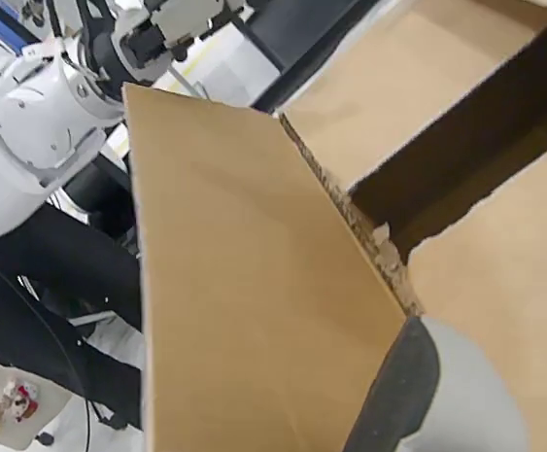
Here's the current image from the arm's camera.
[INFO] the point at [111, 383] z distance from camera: 98.2 cm
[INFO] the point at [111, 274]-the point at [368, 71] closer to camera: the point at [368, 71]
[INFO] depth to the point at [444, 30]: 33.0 cm
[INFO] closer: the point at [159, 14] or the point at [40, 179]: the point at [159, 14]
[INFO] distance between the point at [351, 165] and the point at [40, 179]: 33.1 cm
